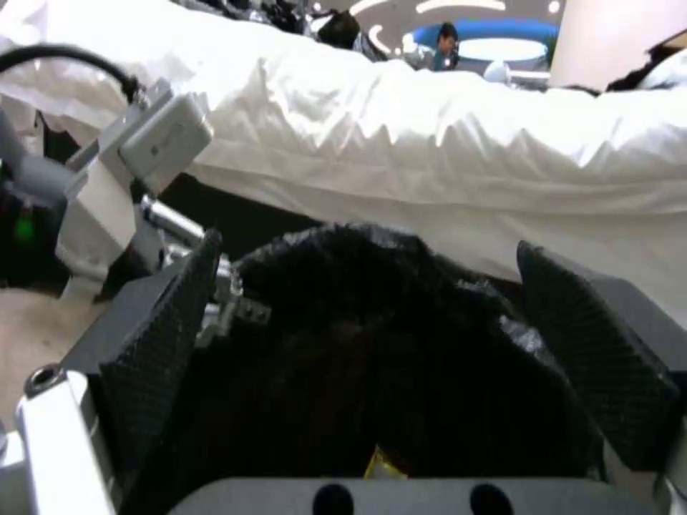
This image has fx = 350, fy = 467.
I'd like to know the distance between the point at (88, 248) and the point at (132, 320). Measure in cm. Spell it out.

eleven centimetres

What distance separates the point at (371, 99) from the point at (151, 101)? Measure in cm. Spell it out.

forty-two centimetres

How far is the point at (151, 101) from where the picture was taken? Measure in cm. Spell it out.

seventeen centimetres

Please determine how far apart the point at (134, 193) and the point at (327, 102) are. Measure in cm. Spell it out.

forty-one centimetres

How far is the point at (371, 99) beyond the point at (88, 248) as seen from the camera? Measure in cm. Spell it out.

thirty-eight centimetres

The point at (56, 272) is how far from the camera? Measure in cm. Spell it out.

sixteen centimetres

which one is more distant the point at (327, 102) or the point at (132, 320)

the point at (327, 102)

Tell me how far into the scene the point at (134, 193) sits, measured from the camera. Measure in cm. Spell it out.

nineteen centimetres

